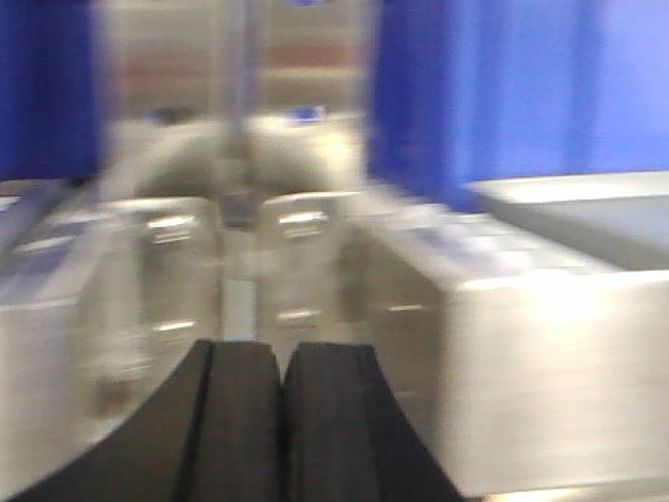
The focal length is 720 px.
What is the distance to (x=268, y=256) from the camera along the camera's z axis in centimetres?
32.2

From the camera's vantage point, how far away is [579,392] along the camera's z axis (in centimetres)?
22.0

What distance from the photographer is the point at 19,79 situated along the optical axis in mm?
531

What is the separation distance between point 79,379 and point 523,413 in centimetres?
12.4

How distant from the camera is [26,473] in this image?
0.14 metres

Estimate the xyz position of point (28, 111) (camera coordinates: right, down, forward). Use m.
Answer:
(-0.243, -0.112, 0.554)

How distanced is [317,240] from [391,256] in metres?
0.07

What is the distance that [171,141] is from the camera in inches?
11.68

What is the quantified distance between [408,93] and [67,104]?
11.04 inches

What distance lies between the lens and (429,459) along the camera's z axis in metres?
0.09

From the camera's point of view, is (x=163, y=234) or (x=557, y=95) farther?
(x=557, y=95)

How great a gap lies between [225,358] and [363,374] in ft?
0.07

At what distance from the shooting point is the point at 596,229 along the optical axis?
37.3 cm

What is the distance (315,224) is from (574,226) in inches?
5.70

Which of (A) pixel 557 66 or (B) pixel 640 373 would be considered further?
(A) pixel 557 66

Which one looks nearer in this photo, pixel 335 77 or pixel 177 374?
pixel 177 374

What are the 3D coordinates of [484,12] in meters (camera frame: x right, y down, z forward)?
(0.090, -0.144, 0.443)

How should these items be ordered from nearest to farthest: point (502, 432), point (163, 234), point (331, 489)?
point (331, 489), point (502, 432), point (163, 234)

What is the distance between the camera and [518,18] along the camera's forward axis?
44.6 centimetres

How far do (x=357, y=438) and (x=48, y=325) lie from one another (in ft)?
0.36

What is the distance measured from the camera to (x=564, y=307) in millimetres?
217

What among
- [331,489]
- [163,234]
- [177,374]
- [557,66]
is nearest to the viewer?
[331,489]

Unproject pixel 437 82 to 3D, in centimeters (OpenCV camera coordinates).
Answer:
(6.7, -11.0, 47.5)
